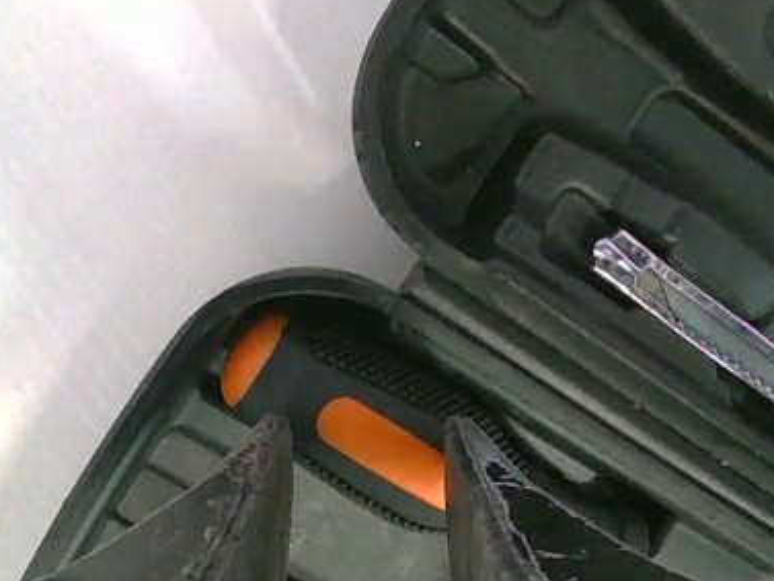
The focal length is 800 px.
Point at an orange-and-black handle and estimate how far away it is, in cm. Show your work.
Position in the image: (376, 450)
Edges: (319, 463), (391, 353)
Size in pixels = √((391 - 319)² + (463 - 353)²) = 131 px
True size ≈ 2.6 cm
Depth = focal length × true size / size in pixels = 800 × 2.6 / 131 = 15.9 cm
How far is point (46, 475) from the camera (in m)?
0.181
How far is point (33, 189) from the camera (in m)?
0.164
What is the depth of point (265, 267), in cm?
17.5
